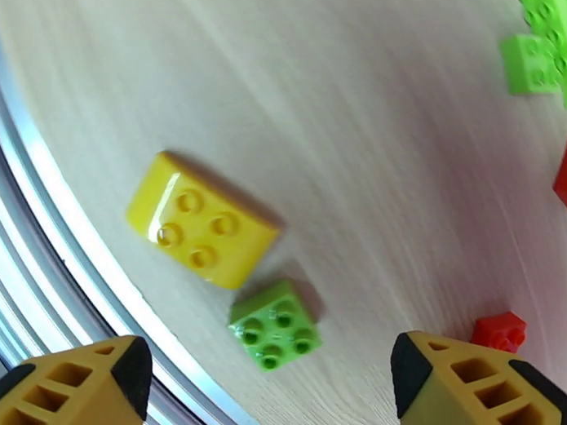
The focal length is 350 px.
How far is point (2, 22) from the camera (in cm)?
13.3
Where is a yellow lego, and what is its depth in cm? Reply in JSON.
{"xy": [204, 221], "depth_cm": 13.2}
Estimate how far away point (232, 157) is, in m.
0.15
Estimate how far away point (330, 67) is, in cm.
14.4
